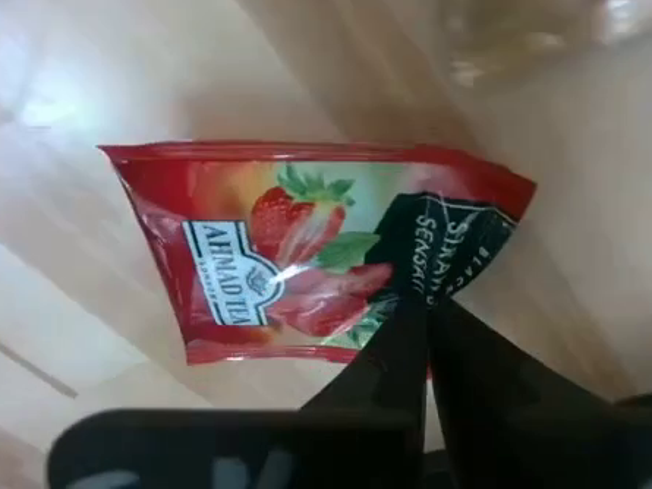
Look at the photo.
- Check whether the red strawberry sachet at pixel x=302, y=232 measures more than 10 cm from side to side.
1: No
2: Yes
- 1
